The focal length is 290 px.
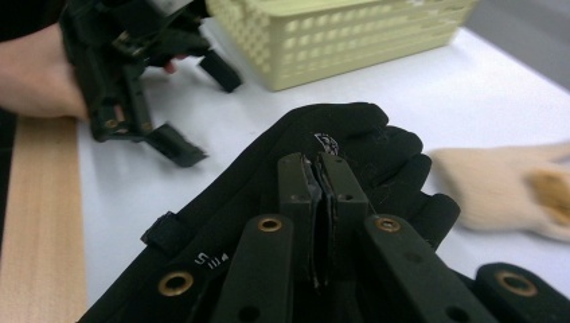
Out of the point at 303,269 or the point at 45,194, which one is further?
the point at 45,194

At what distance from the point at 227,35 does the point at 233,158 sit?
187 millimetres

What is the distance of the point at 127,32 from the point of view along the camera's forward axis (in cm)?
18.7

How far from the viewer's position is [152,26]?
0.612ft

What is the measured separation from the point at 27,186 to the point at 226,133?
0.524 feet

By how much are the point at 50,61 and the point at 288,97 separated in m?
0.189

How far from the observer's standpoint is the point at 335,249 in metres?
0.080

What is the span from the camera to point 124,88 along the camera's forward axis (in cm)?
19.8

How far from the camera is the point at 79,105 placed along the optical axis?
199mm

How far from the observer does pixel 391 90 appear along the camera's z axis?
31.3 cm

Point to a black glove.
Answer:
(336, 137)

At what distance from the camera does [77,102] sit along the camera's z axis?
19.8 centimetres

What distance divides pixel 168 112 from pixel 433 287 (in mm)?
261

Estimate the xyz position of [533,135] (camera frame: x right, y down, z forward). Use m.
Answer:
(0.247, -0.026, 0.288)

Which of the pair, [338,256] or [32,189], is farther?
[32,189]

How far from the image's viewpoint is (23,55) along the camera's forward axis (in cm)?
19.5

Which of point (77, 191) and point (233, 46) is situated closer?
point (77, 191)

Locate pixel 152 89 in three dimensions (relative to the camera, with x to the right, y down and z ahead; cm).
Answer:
(-12.9, -7.0, 28.4)
